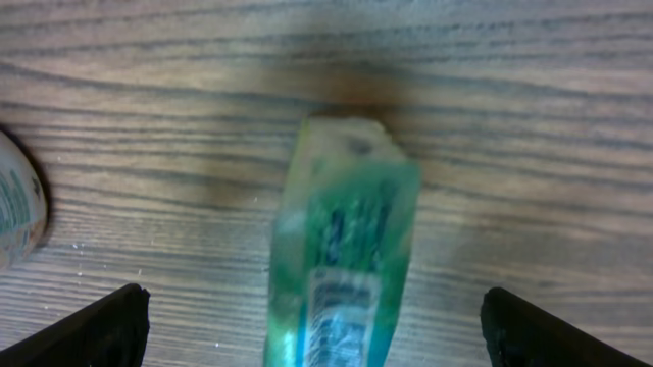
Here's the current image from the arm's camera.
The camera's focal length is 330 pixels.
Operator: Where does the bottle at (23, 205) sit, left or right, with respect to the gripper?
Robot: Left.
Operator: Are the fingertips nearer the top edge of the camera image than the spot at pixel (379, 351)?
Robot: Yes.
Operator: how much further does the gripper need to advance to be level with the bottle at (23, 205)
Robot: 32 mm.
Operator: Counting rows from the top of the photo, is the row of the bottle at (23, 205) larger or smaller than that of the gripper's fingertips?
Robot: Smaller.
